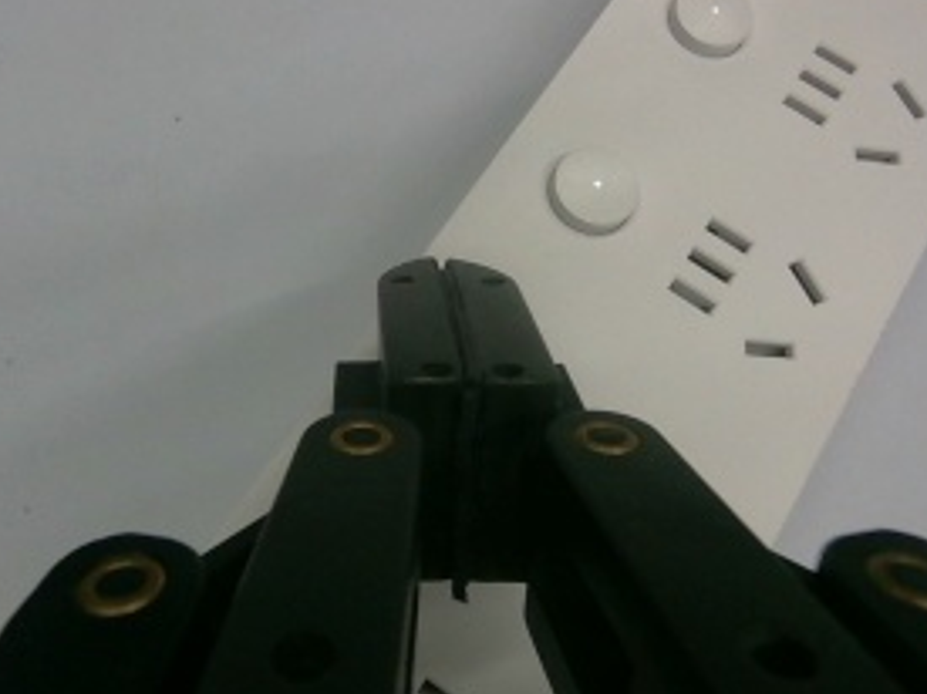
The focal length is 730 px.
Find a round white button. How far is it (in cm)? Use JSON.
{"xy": [591, 180], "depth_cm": 12.0}
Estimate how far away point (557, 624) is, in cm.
7.6
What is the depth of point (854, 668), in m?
0.050
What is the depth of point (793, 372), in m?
0.115
